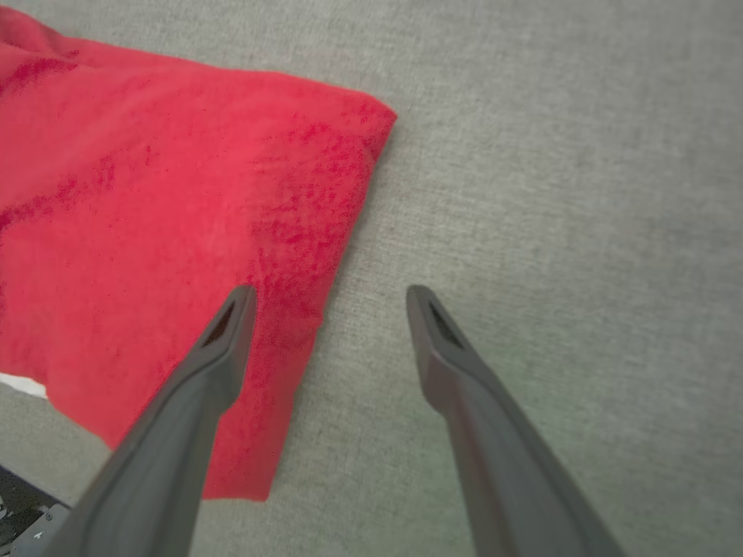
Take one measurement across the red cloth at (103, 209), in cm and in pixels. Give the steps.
Real span ≈ 15.2 cm
Opposite edges: (43, 387), (156, 54)
Apparent span = √((156 - 43)² + (387 - 54)²) = 352 px
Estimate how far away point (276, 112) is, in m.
0.14
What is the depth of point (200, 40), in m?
0.18
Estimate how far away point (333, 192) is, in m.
0.14
